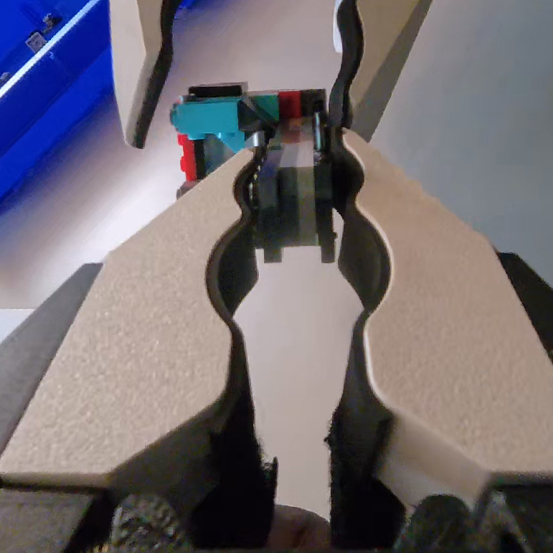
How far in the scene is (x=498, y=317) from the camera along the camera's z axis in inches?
3.29

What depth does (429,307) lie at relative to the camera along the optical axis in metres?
0.086

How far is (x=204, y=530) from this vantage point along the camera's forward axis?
169 millimetres

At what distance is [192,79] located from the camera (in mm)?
346

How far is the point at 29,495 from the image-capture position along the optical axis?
0.067 meters

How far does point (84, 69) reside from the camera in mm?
373

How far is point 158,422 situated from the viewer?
0.238 feet

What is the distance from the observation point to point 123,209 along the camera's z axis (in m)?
0.310
